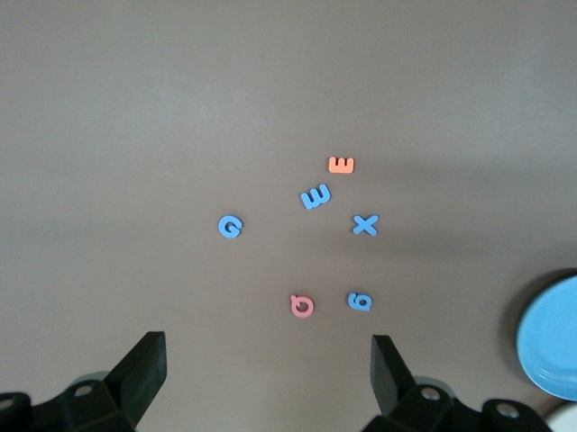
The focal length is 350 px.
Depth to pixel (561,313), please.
approximately 0.497 m
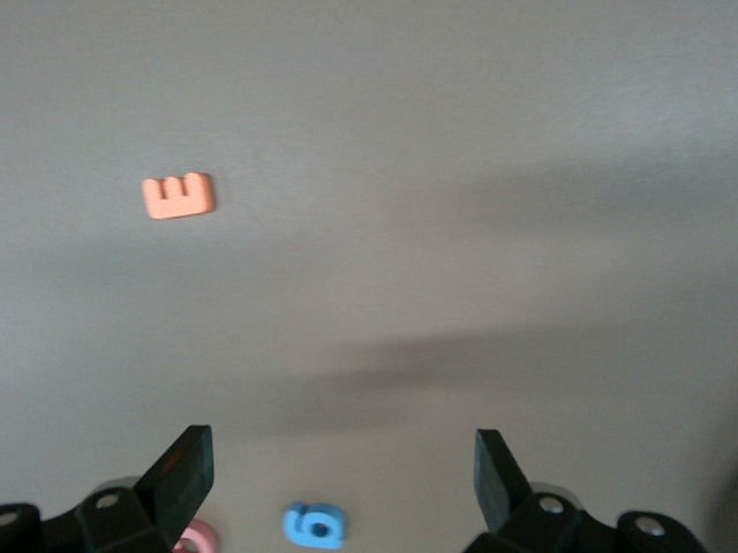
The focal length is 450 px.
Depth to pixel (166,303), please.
approximately 0.245 m
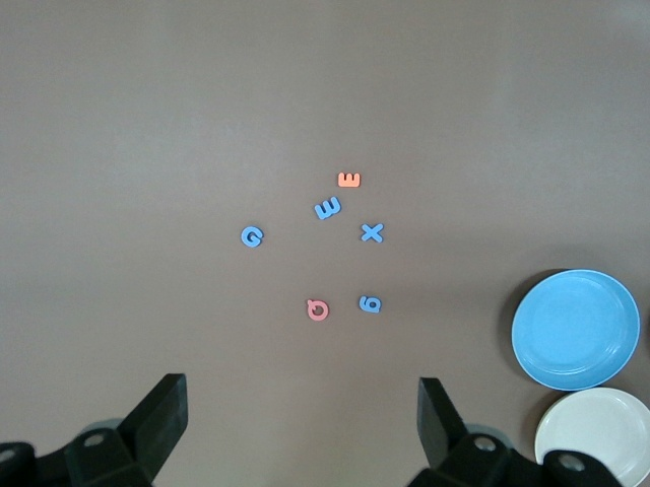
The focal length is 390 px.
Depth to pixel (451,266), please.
approximately 0.626 m
